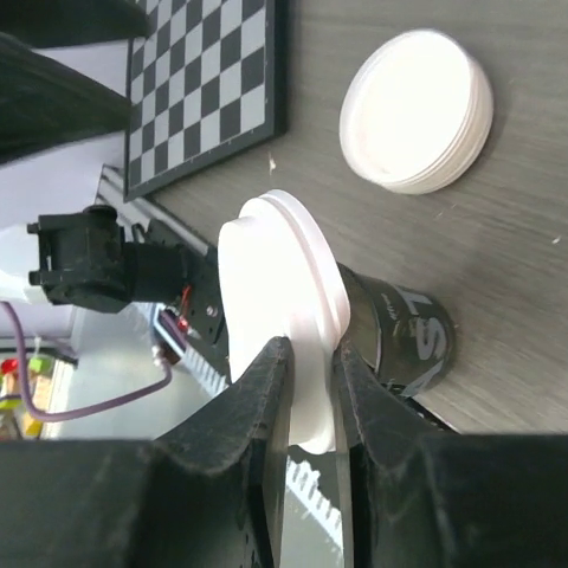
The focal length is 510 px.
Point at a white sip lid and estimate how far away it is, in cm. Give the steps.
Position in the image: (285, 301)
Opposite edges: (272, 191), (301, 446)
Size in pixels = sqrt((301 - 272)^2 + (446 - 191)^2) = 257 px
True size ≈ 7.9 cm
Depth = focal length * true size / size in pixels = 510 * 7.9 / 257 = 15.7 cm
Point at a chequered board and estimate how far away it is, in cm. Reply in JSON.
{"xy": [205, 73], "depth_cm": 51.9}
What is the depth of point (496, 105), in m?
0.306
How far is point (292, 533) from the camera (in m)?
0.416
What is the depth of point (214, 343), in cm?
50.8
